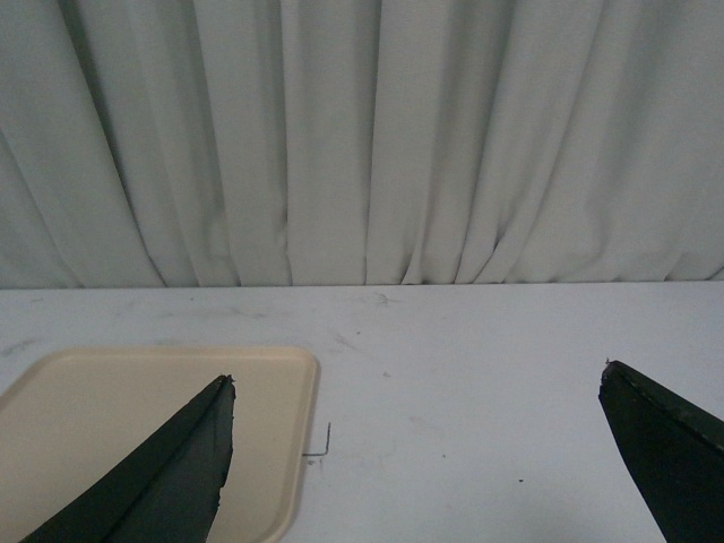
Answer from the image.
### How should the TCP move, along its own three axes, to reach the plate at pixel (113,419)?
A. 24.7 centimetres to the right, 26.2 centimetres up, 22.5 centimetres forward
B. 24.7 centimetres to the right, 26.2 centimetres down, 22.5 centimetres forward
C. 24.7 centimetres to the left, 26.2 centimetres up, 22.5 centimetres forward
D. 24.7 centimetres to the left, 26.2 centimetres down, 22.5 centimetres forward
D

